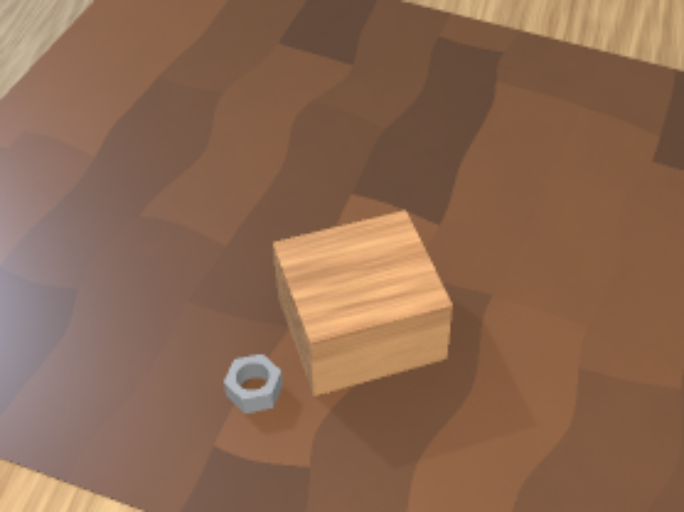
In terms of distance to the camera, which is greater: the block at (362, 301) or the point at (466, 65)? point at (466, 65)
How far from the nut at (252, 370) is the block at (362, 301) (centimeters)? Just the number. 5.4
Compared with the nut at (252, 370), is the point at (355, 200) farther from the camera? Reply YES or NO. YES
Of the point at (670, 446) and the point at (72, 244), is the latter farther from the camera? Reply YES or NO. YES
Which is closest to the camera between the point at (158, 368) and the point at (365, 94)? point at (158, 368)
